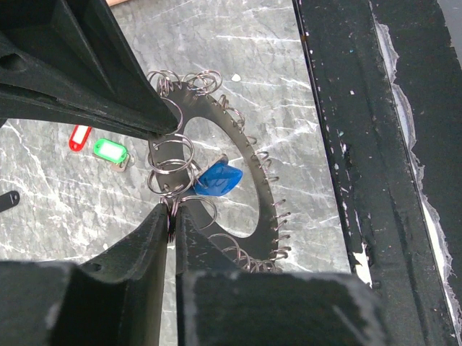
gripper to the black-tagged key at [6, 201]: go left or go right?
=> left
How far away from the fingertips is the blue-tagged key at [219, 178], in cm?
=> 3.7 centimetres
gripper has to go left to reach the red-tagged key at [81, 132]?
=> yes
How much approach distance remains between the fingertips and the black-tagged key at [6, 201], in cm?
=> 15.8 centimetres
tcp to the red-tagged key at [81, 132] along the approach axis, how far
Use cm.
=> 21.2 centimetres
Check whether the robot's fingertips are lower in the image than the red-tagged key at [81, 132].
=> yes
